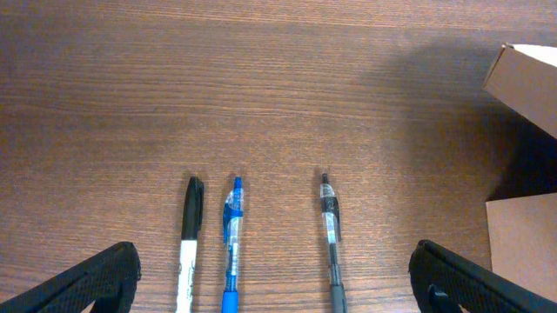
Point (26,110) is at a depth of 0.252 metres.
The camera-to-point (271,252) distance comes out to 0.228 metres.
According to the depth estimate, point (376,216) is 0.239 metres from the camera.
